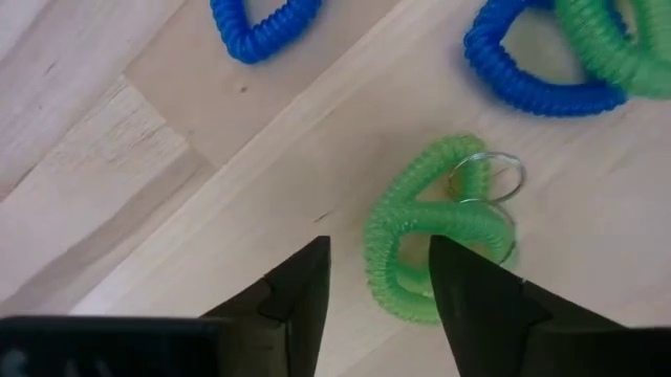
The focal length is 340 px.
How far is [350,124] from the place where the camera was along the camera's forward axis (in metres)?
0.120

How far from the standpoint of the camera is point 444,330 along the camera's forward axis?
81 mm

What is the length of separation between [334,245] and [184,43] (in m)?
0.089

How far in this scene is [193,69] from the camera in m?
0.118

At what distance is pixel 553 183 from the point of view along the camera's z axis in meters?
0.122

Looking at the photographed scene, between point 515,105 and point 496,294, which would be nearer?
point 496,294

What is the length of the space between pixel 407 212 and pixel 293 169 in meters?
0.044

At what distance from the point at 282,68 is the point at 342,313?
9.5 cm

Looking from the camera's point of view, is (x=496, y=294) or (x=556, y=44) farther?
(x=556, y=44)

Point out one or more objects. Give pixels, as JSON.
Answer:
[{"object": "green keychain", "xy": [419, 236]}]

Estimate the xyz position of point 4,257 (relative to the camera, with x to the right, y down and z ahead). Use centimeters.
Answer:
(-13.2, 2.6, 13.3)

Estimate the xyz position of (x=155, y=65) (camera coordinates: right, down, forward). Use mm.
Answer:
(-64, -44, 118)

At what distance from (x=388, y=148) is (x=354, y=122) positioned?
15 millimetres

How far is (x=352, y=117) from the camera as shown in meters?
0.120

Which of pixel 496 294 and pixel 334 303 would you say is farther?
pixel 334 303

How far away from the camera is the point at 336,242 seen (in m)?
0.129

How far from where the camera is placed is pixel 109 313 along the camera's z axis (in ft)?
0.452

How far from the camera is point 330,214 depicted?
127 mm
